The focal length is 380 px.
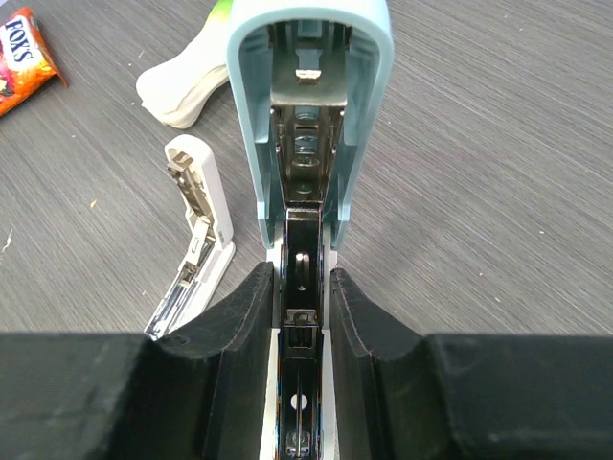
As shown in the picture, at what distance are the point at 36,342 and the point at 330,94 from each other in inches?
2.96

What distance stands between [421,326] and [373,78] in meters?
0.238

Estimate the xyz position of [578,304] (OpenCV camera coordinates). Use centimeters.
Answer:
(19.4, 5.4, 26.6)

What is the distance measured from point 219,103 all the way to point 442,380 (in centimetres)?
38.5

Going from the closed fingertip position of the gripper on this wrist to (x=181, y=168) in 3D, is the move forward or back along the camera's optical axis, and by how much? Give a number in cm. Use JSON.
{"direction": "forward", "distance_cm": 9.2}

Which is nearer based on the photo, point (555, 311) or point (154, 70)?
point (555, 311)

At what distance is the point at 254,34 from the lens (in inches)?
2.81

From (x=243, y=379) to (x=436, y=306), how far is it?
0.235 m

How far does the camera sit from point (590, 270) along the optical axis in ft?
0.891

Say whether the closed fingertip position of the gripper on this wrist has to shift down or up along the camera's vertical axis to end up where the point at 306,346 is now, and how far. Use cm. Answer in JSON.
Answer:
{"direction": "down", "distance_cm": 2.3}

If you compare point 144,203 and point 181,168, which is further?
point 144,203

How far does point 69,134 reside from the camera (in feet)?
1.320

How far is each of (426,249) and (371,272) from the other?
4.8cm

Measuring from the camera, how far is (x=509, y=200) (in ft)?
0.978

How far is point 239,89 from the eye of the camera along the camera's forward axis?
0.081 metres

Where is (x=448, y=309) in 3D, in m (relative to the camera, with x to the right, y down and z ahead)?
(0.106, 0.060, 0.280)

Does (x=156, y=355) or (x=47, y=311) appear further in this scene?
(x=47, y=311)

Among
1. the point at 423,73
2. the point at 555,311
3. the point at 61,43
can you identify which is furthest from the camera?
the point at 61,43

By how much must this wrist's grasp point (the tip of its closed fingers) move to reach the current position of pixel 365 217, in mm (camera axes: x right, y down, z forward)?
(51, -28, 165)

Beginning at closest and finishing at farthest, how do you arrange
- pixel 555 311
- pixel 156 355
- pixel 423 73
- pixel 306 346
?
pixel 156 355 < pixel 306 346 < pixel 555 311 < pixel 423 73

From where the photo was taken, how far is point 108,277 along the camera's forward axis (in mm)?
338

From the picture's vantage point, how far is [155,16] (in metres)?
0.438

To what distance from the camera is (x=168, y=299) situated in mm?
295

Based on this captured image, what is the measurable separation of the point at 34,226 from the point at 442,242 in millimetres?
387

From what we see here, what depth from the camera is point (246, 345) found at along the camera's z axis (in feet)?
0.260

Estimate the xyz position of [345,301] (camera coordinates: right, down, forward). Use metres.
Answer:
(0.010, 0.020, 0.103)

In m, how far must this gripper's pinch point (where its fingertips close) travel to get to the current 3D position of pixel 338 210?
0.035
